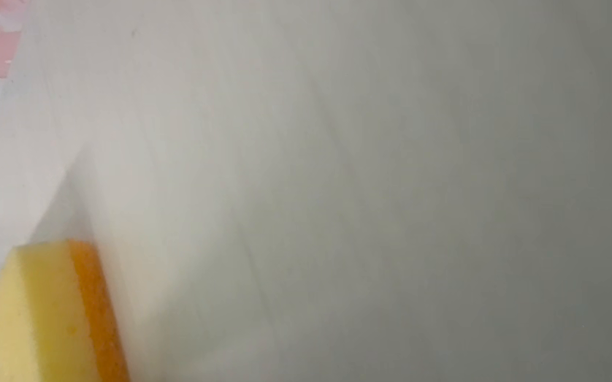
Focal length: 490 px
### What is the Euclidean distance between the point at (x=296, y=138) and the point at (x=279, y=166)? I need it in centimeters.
0.5 cm.

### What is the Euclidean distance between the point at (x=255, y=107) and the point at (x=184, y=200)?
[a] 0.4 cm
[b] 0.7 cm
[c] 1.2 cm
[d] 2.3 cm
d

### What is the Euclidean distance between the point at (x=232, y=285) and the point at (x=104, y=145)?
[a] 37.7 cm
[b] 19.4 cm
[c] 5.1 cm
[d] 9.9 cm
c

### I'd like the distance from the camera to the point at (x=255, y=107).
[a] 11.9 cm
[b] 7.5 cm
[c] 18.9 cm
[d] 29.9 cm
b

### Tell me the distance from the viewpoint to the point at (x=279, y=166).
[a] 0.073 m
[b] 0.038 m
a

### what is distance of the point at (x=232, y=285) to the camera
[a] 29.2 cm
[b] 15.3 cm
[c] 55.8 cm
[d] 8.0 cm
d

